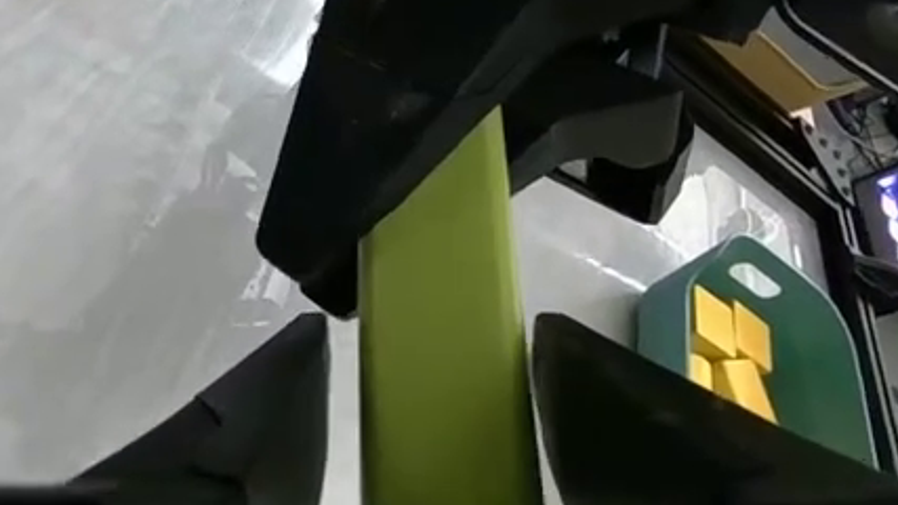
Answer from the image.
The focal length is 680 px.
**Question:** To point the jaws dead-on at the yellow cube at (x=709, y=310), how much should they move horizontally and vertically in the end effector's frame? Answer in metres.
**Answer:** right 0.170, then down 0.103

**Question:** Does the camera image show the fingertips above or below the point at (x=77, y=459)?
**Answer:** above

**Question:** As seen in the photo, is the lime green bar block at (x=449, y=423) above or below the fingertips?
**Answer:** below

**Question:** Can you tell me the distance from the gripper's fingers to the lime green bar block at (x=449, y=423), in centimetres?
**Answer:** 1.8

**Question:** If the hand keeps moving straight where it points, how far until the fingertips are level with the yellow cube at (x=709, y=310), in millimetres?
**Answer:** 218

